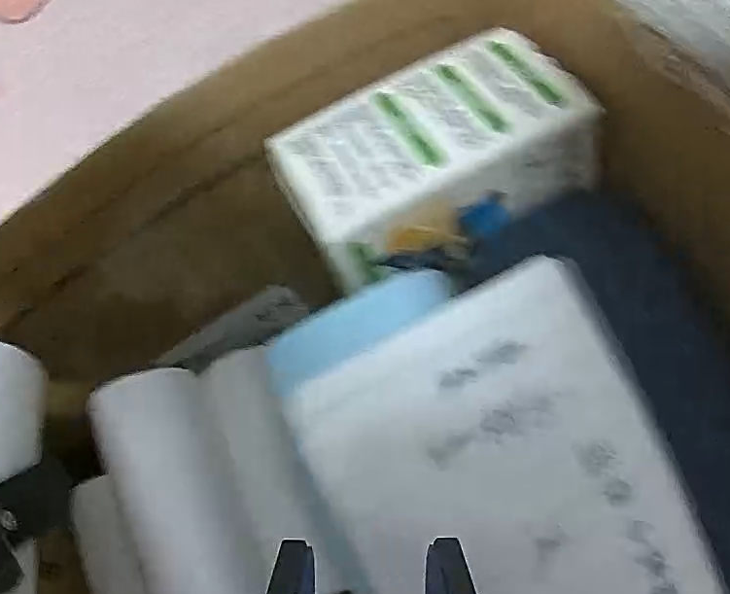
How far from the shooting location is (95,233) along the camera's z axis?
187 mm

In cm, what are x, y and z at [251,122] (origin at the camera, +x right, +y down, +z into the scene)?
(-3.5, -5.5, 18.0)

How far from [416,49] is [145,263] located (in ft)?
0.383

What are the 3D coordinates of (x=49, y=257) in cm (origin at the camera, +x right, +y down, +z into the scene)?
(-10.8, -1.7, 18.6)

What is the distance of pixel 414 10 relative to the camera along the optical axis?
16.8 centimetres

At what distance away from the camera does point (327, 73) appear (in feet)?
0.575

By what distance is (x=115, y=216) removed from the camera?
186 millimetres

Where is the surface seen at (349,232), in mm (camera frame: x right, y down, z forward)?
(-4, -16, 148)

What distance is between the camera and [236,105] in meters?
0.174

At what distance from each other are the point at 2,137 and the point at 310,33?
34.6cm

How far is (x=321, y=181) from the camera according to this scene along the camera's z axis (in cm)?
15.6

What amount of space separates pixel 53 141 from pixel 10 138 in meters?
0.039

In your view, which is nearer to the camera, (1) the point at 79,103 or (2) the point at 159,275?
(2) the point at 159,275

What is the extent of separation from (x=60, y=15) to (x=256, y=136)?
28.7 cm

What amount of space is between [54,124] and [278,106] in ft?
0.986

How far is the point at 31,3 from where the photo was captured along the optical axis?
13.37 inches

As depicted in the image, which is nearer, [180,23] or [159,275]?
[159,275]

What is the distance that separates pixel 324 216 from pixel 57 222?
9.5cm

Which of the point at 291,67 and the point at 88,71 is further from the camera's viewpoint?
the point at 88,71

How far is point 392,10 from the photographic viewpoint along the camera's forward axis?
0.166m

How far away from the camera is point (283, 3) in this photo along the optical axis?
14.11 inches
